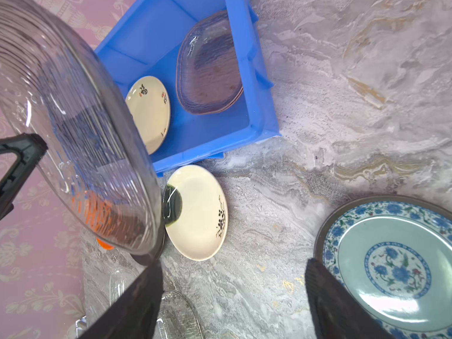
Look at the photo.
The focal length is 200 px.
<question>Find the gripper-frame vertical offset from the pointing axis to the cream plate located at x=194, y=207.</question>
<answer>down by 14.9 centimetres</answer>
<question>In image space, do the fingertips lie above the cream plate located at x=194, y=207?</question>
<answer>no</answer>
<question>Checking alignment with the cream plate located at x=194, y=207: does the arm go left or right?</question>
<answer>left</answer>
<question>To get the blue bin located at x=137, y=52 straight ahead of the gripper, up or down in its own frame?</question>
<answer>up</answer>
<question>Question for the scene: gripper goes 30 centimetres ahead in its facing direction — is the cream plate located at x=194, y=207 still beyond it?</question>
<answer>no</answer>
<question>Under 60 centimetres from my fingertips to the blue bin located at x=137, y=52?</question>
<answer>yes</answer>
